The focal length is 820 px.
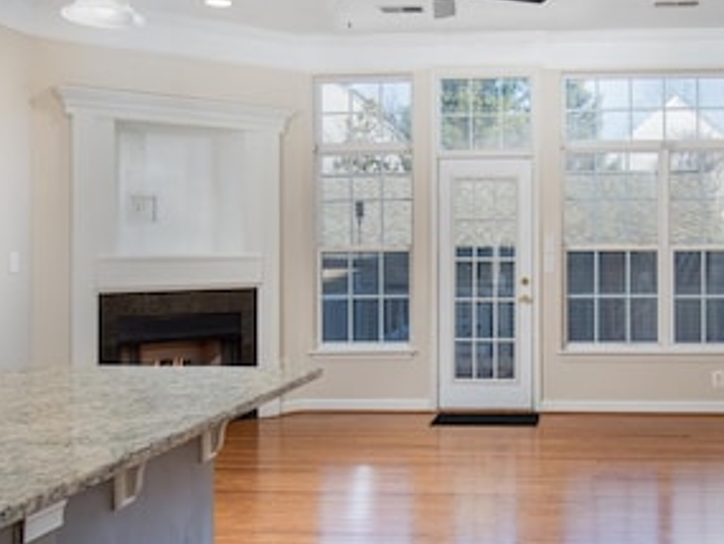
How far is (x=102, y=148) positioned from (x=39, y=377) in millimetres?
3267

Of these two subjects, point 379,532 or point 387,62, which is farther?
point 387,62

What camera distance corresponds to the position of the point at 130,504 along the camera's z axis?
2510 millimetres

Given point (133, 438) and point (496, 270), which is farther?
point (496, 270)

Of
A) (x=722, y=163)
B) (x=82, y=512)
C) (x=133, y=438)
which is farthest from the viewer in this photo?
(x=722, y=163)

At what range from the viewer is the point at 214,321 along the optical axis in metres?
6.15

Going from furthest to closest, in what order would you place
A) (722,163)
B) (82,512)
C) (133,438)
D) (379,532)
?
(722,163), (379,532), (82,512), (133,438)

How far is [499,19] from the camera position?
5.53m

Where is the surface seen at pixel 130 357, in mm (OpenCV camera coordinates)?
(-1566, 575, 6011)

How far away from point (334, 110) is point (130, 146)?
1503 mm

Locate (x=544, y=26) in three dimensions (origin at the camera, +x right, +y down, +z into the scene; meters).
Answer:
(1.33, -1.78, 5.71)

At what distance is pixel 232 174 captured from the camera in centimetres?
630

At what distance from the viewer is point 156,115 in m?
5.85

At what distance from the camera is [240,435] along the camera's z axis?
229 inches

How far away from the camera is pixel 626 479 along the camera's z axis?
14.3ft

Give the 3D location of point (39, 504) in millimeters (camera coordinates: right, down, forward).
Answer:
(-523, 381, 1471)

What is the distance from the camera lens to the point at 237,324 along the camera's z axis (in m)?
6.18

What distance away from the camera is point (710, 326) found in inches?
233

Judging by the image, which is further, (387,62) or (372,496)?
(387,62)

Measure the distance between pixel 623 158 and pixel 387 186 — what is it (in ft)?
5.98

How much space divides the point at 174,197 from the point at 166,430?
4655 millimetres

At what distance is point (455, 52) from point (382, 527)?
3662mm

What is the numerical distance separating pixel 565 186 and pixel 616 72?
3.10ft
